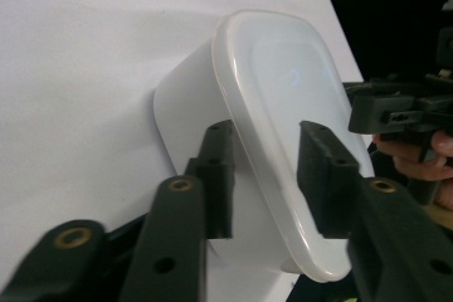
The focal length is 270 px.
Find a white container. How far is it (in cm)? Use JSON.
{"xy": [258, 79], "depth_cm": 10.7}
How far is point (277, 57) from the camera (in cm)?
12.4
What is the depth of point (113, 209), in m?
0.12
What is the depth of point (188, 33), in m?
0.18
